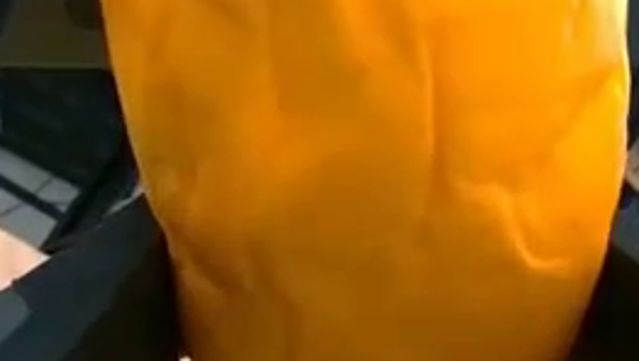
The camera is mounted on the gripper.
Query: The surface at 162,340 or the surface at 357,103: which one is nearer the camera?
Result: That would be the surface at 357,103.
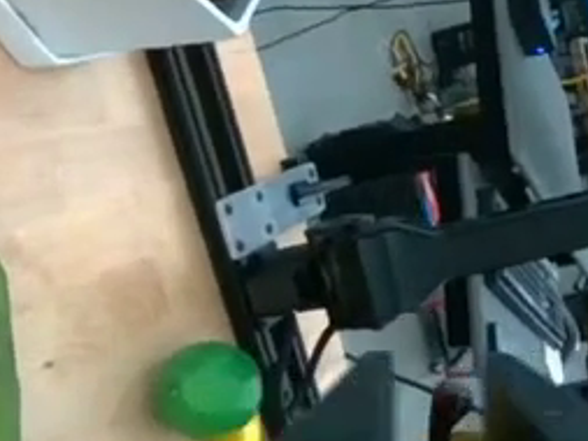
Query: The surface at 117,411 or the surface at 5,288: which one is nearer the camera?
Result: That would be the surface at 5,288.
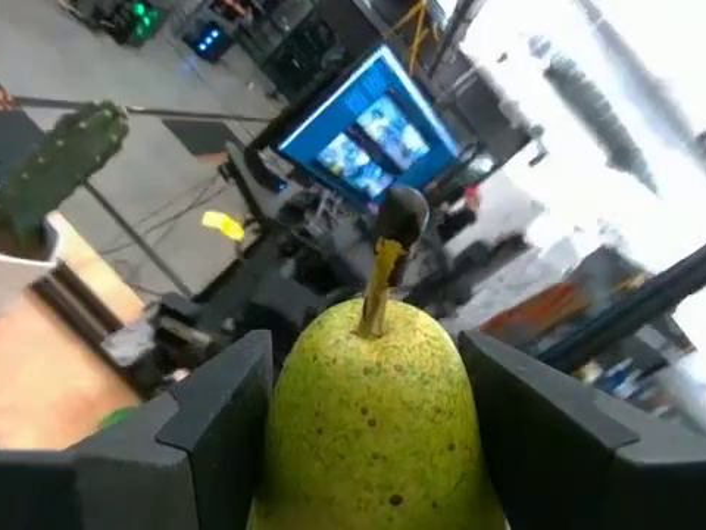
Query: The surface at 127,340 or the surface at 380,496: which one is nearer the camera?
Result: That would be the surface at 380,496.
